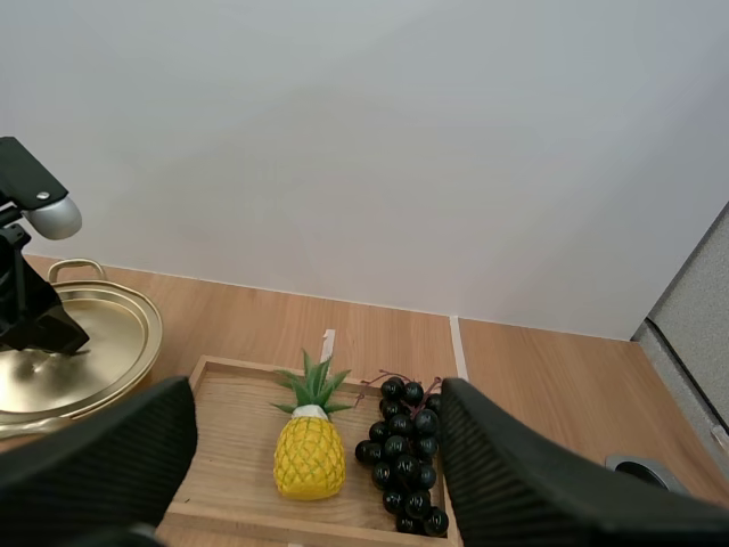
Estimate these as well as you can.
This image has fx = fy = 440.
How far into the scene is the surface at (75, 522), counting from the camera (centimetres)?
7.2 cm
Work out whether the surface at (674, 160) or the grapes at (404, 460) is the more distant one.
the surface at (674, 160)
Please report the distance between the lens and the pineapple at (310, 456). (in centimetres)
34.8 cm
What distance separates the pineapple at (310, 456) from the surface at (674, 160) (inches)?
18.7 in
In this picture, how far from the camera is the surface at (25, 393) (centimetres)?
34.7 cm
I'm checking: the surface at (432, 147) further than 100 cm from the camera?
no
